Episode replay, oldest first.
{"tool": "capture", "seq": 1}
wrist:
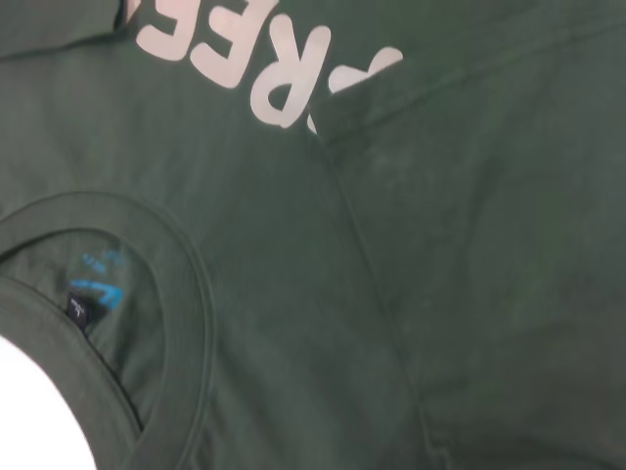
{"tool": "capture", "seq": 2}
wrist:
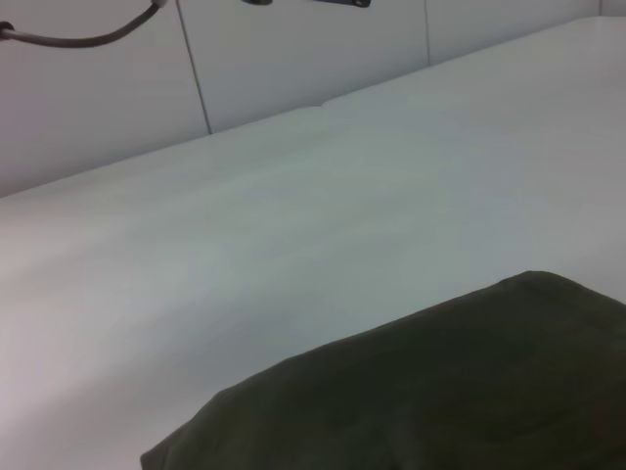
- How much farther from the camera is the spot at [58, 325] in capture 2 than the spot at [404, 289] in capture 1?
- 16.5 centimetres.
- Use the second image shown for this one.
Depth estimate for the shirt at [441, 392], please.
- About 27.9 centimetres.
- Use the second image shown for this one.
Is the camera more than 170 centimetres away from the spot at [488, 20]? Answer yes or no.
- No.
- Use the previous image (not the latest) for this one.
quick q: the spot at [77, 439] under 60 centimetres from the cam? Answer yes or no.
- Yes.
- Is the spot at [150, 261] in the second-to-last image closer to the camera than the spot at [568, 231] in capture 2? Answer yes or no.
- Yes.
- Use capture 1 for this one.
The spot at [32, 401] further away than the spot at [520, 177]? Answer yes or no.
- Yes.
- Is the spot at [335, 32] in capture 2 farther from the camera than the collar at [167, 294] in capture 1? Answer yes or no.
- Yes.
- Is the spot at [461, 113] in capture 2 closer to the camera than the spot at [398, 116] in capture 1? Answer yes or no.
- No.
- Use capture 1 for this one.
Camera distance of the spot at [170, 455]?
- About 26.0 centimetres.
